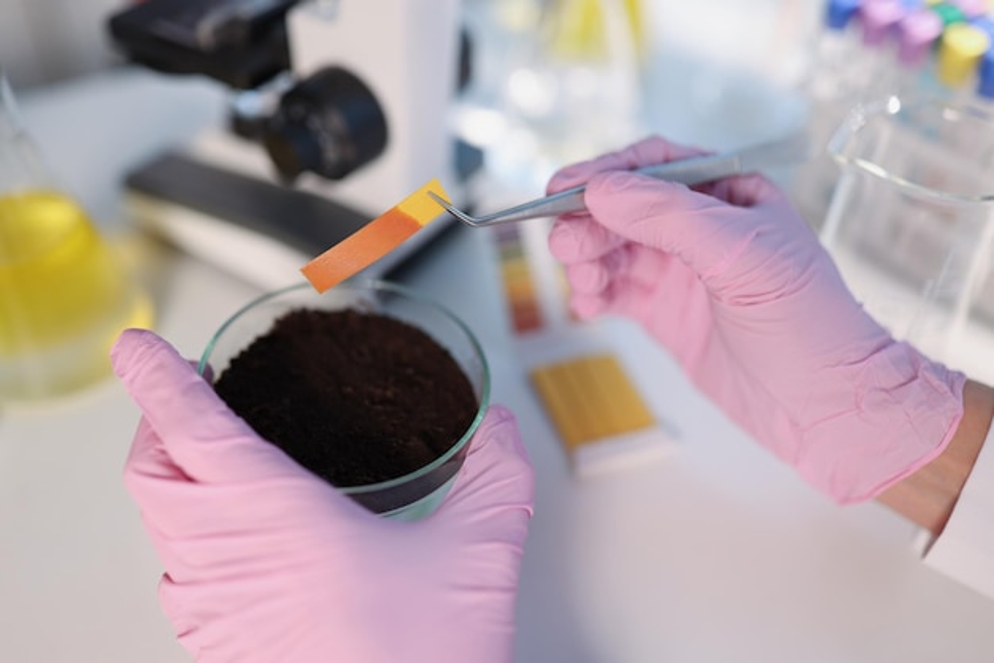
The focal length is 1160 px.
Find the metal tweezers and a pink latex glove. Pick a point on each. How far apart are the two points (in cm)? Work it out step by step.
Metal tweezers: at (661, 170), depth ≈ 39.4 cm
Pink latex glove: at (755, 319), depth ≈ 39.0 cm
Gap in the image plane ≈ 5.9 cm
Depth gap = 39.4 − 39.0 = 0.4 cm
Straight-line distance = √(gap in the image plane² + depth gap²) = √(5.9² + 0.4²) = 5.9 cm
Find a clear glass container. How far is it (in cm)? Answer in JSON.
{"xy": [396, 306], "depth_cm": 41.6}
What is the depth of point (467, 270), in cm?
52.6
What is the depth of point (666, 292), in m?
0.436
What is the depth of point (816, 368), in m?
0.386
